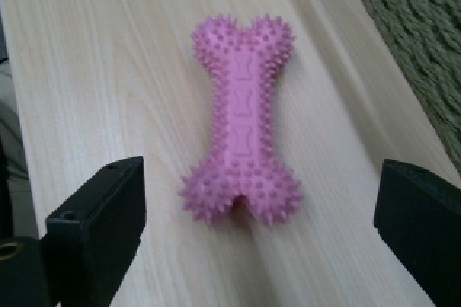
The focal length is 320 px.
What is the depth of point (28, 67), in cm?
20.3
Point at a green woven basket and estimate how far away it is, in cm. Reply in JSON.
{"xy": [457, 22], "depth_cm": 15.1}
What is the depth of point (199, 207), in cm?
14.8
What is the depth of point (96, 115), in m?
0.192
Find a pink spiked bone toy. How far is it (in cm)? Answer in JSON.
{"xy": [242, 175], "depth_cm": 14.8}
